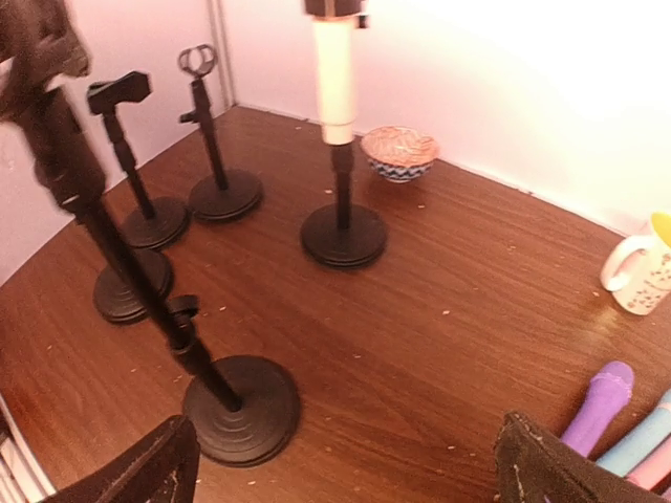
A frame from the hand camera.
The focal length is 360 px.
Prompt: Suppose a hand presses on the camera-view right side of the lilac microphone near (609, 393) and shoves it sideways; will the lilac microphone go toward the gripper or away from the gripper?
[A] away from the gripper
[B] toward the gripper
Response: B

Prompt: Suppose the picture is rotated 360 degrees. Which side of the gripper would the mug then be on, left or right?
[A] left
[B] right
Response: B

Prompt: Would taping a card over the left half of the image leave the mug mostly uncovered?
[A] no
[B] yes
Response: B

